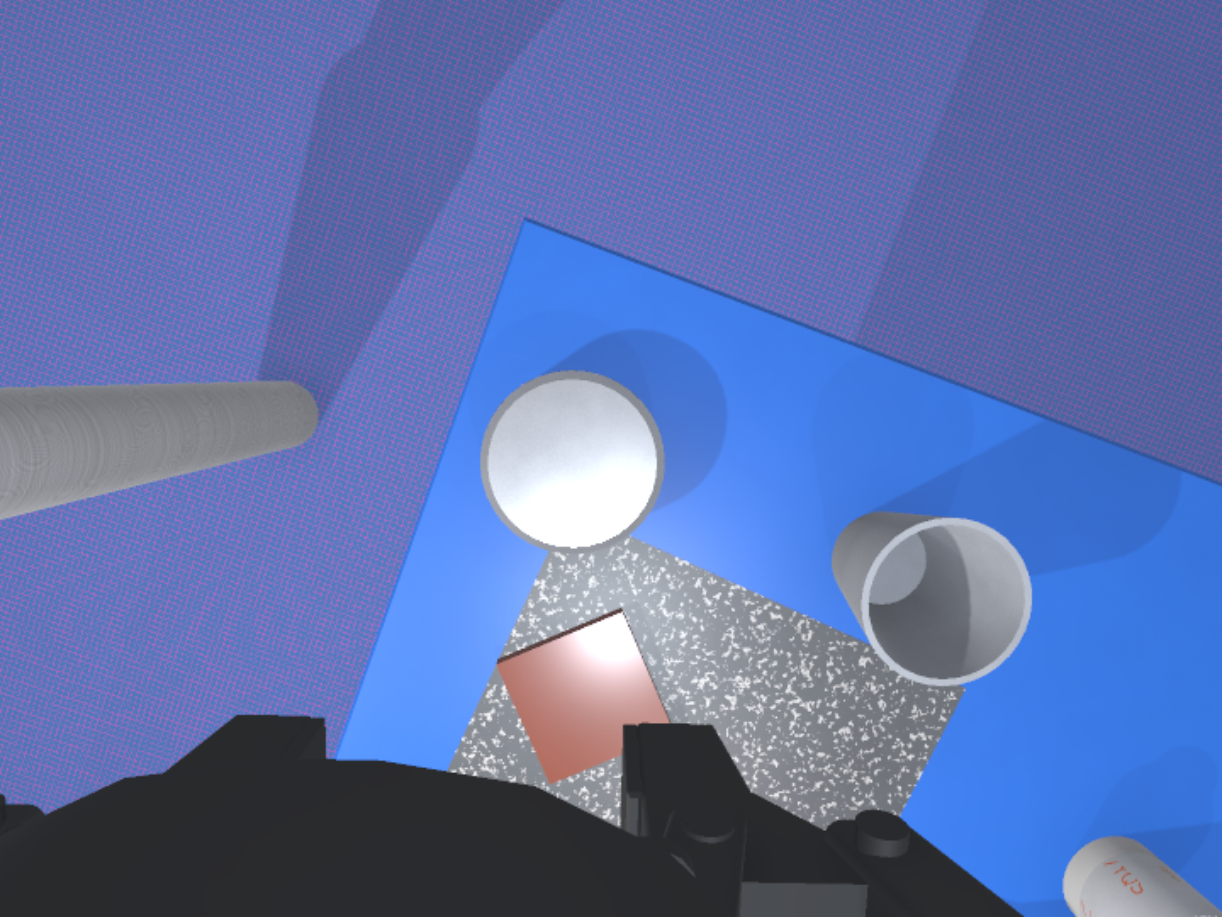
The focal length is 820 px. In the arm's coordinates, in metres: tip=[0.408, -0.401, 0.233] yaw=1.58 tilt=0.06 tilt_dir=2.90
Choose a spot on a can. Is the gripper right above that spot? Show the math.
Can: pixel (572, 462)
Going straight down, the gripper lands at: (560, 476)
Offset right in the image ≈ 0.005 m
Offset up in the image ≈ 0.007 m
Image right, in the arm's axes = (cos(yaw), sin(yaw)) = (cos(1.58), sin(1.58)) = (-0.009, 1.000)
Image up, in the arm's axes = (-sin(yaw), cos(yaw)) = (-1.000, -0.009)
Move = offset right × image right + offset up × image up = 0.005 × (-0.009, 1.000) + 0.007 × (-1.000, -0.009) = (-0.007, 0.005) m
New position = tip + move = (0.408, -0.401) + (-0.007, 0.005) = (0.401, -0.396) m
Length of the move = √((-0.007)² + 0.005²) = 0.009 m
Lined up (within 0.02 m)? 0.009 < 0.02, so yes
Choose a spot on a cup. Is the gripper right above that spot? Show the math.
Cup: pixel (934, 593)
Going straight down, the gripper lands at: (560, 476)
Offset right in the image ≈ 0.182 m
Offset up in the image ≈ -0.056 m
Image right, in the arm's axes = (cos(yaw), sin(yaw)) = (cos(1.58), sin(1.58)) = (-0.009, 1.000)
Image up, in the arm's axes = (-sin(yaw), cos(yaw)) = (-1.000, -0.009)
Move = offset right × image right + offset up × image up = 0.182 × (-0.009, 1.000) + (-0.056) × (-1.000, -0.009) = (0.054, 0.183) m
New position = tip + move = (0.408, -0.401) + (0.054, 0.183) = (0.462, -0.218) m
Length of the move = √(0.054² + 0.183²) = 0.191 m
Lined up (within 0.02 m)? 0.191 ≥ 0.02, so no
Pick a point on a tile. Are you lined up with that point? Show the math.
Tile: pixel (581, 693)
Going straight down, the gripper lands at: (560, 476)
Offset right in the image ≈ 0.011 m
Offset up in the image ≈ -0.113 m
Image right, in the arm's axes = (cos(yaw), sin(yaw)) = (cos(1.58), sin(1.58)) = (-0.009, 1.000)
Image up, in the arm's axes = (-sin(yaw), cos(yaw)) = (-1.000, -0.009)
Move = offset right × image right + offset up × image up = 0.011 × (-0.009, 1.000) + (-0.113) × (-1.000, -0.009) = (0.113, 0.012) m
New position = tip + move = (0.408, -0.401) + (0.113, 0.012) = (0.521, -0.389) m
Length of the move = √(0.113² + 0.012²) = 0.114 m
Lined up (within 0.02 m)? 0.114 ≥ 0.02, so no
